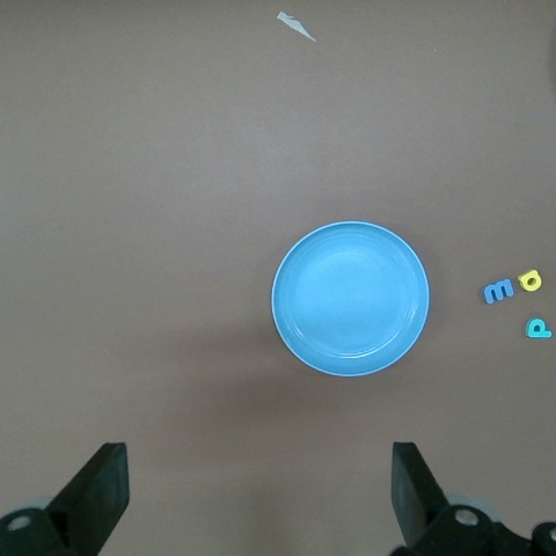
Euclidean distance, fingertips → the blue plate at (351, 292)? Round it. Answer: 43 cm away.
